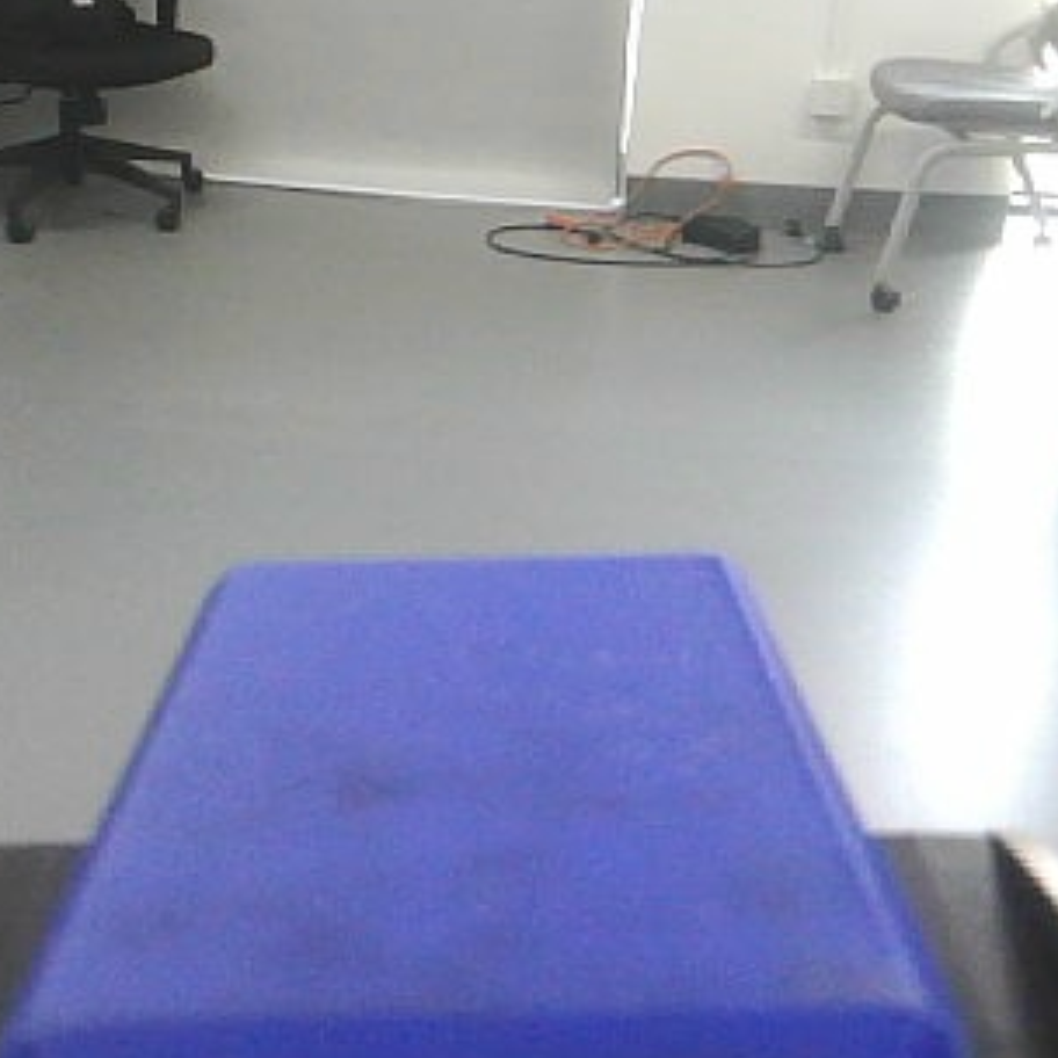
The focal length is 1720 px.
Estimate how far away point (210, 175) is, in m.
4.04
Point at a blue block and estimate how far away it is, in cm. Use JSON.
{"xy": [478, 718], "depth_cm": 10.0}
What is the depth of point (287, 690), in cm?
10.4
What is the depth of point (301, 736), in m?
0.10
